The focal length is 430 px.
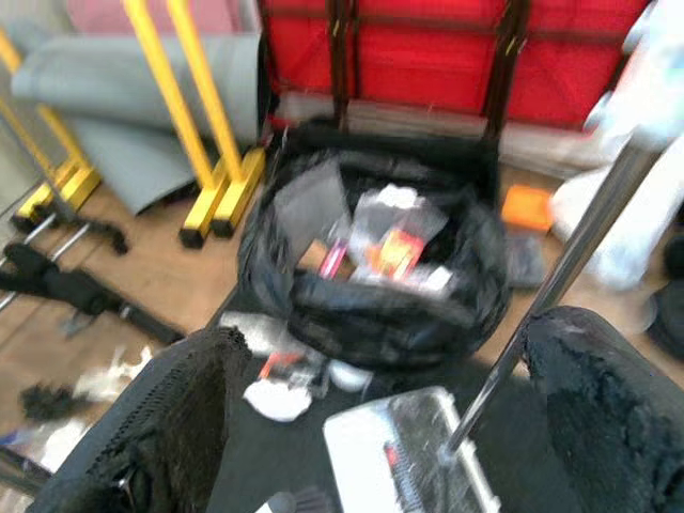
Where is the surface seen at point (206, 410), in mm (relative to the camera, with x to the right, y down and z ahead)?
(-25, 30, 81)

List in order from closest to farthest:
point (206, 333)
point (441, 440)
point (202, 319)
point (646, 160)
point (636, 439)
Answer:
1. point (636, 439)
2. point (206, 333)
3. point (646, 160)
4. point (441, 440)
5. point (202, 319)

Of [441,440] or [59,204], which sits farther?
[59,204]

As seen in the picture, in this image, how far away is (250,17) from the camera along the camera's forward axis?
3.624 ft

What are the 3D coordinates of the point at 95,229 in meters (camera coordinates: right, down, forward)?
(-0.621, -0.056, 1.088)

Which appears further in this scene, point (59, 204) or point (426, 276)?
point (59, 204)

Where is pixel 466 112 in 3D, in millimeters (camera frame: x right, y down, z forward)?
(298, -333, 1037)

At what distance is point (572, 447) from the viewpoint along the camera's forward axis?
81mm

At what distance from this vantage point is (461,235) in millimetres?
799

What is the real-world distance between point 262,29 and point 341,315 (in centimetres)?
74.9

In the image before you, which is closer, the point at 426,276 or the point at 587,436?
the point at 587,436

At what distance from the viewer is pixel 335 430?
796 millimetres

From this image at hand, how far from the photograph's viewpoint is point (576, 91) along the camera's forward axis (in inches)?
36.33

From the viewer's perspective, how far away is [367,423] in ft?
2.603

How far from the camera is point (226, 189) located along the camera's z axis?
1.197m

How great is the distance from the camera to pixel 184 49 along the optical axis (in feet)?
2.936

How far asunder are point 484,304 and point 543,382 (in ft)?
2.079

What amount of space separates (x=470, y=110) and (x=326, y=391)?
0.721 metres

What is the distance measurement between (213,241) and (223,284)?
150 mm

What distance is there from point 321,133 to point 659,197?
0.684 m

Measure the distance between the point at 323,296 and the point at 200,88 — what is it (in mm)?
563

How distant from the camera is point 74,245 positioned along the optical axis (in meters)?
1.157

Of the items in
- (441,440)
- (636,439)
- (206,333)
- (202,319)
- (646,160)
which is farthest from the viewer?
(202,319)
